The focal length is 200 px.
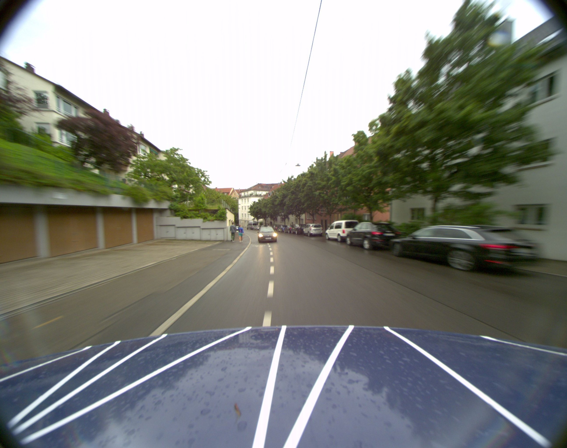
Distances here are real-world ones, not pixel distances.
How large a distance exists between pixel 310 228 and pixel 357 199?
8.22m

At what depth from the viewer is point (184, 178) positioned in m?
20.1

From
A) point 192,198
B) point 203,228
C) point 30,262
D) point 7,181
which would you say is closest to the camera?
point 7,181

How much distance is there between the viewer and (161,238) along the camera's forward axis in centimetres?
1724

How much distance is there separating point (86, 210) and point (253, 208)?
174 feet

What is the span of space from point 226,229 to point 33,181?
12513mm

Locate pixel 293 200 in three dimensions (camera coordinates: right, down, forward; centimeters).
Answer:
(152, -430, 3321)

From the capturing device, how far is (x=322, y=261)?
872 cm

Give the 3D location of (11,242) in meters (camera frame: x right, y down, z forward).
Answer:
(-9.87, 0.58, 7.19)

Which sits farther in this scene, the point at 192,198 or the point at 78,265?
the point at 192,198

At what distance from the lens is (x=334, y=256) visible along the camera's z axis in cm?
983

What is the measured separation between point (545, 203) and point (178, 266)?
16088mm

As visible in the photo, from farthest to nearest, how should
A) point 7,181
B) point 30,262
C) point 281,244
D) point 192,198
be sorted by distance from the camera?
point 192,198
point 281,244
point 30,262
point 7,181

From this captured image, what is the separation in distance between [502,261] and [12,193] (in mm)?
15067

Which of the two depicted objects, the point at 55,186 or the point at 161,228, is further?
the point at 161,228

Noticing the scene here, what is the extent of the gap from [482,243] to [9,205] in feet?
48.5

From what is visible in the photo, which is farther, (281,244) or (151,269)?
(281,244)

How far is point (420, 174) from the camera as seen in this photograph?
11.5 metres

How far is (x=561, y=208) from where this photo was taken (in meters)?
8.37

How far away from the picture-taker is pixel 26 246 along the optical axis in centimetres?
765

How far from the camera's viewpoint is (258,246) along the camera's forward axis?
1542 centimetres

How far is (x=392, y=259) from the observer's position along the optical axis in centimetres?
904

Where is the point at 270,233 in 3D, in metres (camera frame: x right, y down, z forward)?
(-1.27, 0.67, 18.41)
